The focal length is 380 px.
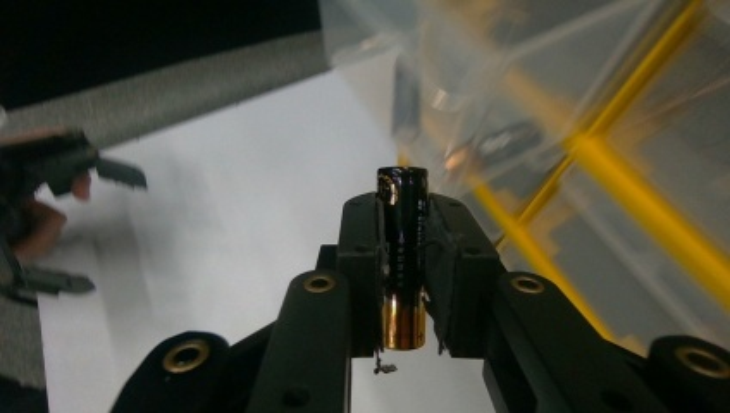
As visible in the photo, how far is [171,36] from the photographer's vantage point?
1.198 meters

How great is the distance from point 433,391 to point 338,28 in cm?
29.4

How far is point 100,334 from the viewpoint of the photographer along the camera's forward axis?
1.123 feet

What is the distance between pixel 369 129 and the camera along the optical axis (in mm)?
469

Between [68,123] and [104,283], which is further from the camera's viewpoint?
[68,123]

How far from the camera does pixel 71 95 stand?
4.009ft

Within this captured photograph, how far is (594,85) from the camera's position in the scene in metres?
0.145

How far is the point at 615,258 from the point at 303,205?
0.969 ft

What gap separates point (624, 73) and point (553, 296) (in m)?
0.129

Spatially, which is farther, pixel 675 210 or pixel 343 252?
pixel 675 210

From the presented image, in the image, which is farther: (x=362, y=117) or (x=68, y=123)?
(x=68, y=123)

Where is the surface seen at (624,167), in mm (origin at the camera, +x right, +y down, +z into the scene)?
(122, -18, 175)

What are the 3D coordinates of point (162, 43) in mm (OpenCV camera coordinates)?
(-655, -528, 1207)

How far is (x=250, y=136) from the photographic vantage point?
46.1cm

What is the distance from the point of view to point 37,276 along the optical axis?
0.837ft

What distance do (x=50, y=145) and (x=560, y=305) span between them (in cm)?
37.6

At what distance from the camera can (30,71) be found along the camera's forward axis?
1087 millimetres

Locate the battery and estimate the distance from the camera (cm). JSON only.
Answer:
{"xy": [402, 258], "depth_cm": 9.4}
